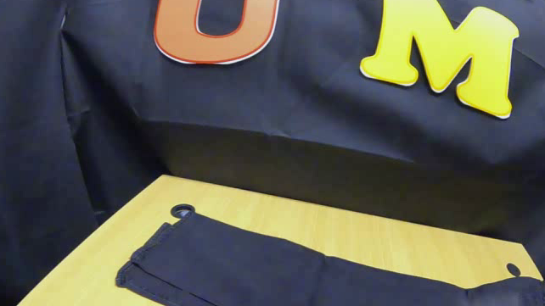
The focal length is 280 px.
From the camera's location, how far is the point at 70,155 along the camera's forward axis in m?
0.60

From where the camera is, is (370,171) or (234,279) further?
(370,171)

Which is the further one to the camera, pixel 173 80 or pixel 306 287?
pixel 173 80

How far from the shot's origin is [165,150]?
2.081ft

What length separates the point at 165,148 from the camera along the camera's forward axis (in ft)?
2.07

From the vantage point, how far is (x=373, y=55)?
0.45 m

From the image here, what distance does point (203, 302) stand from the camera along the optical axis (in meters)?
0.33

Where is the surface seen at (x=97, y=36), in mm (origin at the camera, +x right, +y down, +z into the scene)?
(-400, -352, 498)

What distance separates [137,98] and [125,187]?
316 millimetres

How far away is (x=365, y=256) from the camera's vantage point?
1.554ft

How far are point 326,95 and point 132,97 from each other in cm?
42.4

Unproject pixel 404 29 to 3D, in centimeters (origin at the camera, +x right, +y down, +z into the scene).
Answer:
(23.4, -27.1, 40.7)

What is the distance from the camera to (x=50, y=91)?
0.51 m

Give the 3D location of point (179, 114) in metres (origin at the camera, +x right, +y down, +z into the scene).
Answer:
(-0.200, -0.102, 0.570)

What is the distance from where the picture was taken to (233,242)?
18.39 inches

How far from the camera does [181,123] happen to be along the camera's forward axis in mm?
577

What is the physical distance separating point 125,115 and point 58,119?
0.657 ft

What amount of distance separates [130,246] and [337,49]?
563 millimetres

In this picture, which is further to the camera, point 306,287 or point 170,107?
point 170,107

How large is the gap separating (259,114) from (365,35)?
27.5 centimetres

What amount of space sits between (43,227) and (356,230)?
0.85 m
